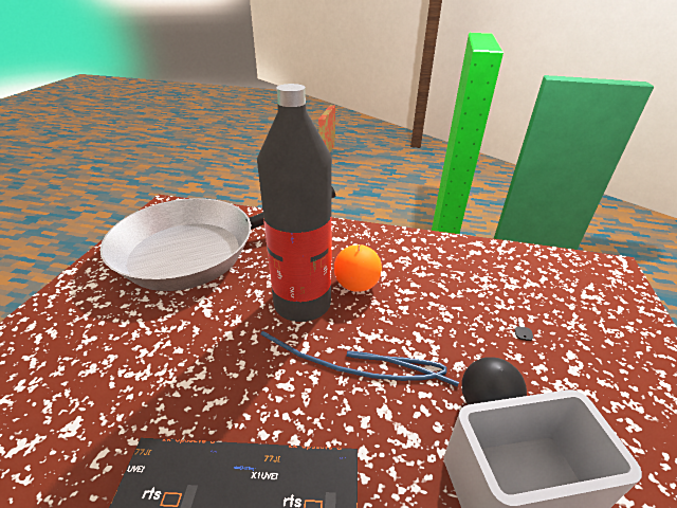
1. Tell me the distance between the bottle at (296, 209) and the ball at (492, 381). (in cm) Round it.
29 cm
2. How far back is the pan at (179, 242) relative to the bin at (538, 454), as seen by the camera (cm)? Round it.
29 cm
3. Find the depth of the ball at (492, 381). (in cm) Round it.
42 cm
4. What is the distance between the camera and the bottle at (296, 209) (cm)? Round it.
46 cm
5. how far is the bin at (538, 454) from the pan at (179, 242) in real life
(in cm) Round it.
63 cm
